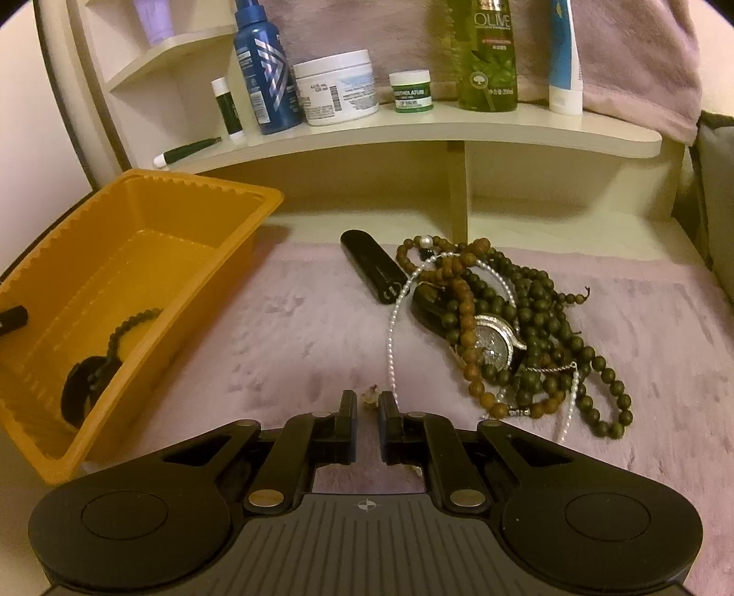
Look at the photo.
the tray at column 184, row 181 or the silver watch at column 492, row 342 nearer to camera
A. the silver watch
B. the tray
A
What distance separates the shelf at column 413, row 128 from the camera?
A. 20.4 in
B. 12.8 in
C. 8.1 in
C
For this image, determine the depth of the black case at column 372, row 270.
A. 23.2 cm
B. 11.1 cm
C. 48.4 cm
A
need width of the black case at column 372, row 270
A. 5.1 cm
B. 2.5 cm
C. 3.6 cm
B
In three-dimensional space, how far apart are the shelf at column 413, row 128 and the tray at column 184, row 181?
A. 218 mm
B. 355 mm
A
